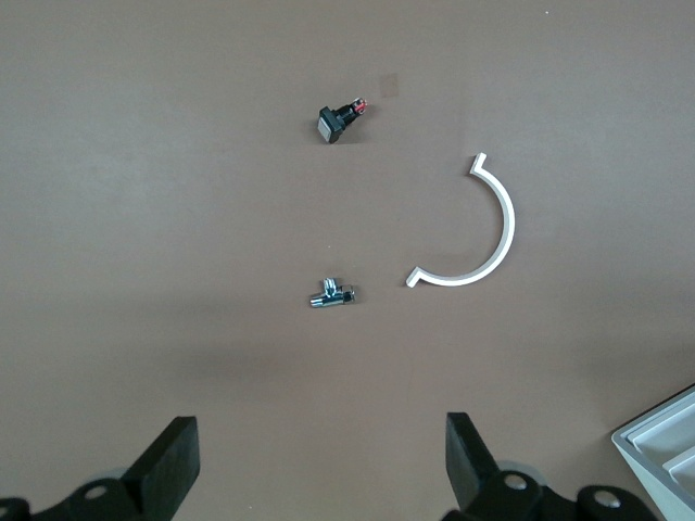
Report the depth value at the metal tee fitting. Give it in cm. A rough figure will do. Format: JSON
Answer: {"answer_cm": 56}
